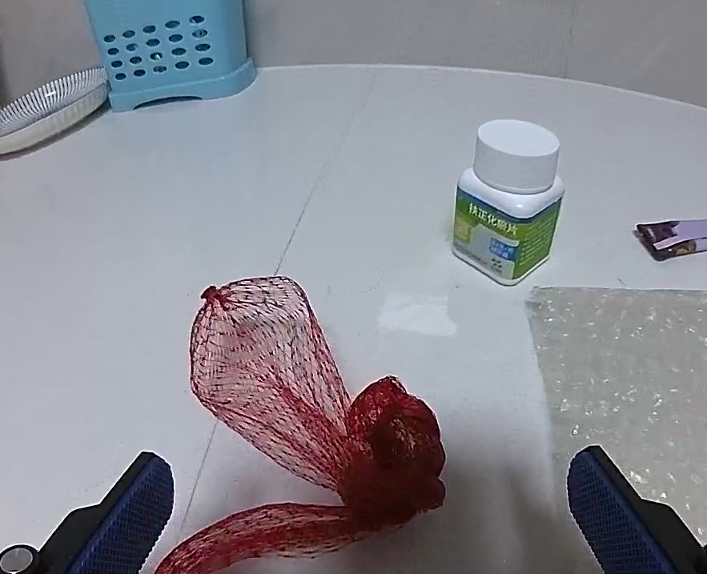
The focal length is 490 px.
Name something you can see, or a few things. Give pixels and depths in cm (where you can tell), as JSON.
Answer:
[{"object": "plate", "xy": [44, 111]}, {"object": "blue cutlery holder", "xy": [168, 39], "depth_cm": 40.7}, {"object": "red mesh net bag", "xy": [340, 431]}, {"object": "white-capped green pill bottle", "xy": [508, 203], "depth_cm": 20.1}]

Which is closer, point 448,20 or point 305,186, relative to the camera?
point 305,186

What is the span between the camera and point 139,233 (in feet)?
0.939

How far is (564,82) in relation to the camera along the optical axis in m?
0.441

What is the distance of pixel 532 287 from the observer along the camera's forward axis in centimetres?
22.7

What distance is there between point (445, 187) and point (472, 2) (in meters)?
0.254

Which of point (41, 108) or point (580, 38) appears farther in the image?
point (41, 108)

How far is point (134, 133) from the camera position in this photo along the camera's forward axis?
1.348 feet

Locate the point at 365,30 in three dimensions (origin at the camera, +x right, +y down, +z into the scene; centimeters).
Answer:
(1.0, -26.2, 45.3)

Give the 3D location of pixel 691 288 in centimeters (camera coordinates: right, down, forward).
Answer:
(18.1, -0.3, 22.0)

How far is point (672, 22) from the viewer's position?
366 millimetres

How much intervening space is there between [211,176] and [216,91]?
166 millimetres

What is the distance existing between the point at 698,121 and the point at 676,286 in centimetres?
29.4

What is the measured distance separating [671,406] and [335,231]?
190 millimetres

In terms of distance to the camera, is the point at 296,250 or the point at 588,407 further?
the point at 296,250

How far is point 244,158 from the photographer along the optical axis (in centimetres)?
34.4

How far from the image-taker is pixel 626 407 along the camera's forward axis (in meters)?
0.173

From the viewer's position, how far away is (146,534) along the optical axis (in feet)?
0.291
